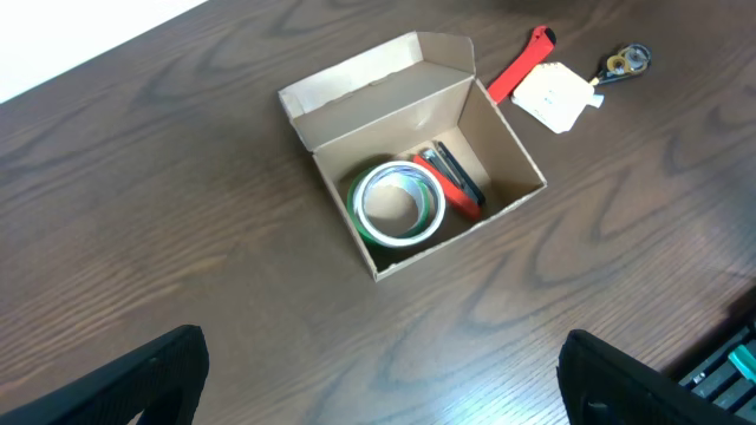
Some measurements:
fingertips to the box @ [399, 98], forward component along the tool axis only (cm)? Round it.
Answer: 36 cm
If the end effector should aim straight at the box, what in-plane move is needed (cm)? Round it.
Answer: right by 2 cm, then up by 0 cm
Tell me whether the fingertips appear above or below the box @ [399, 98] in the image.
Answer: below
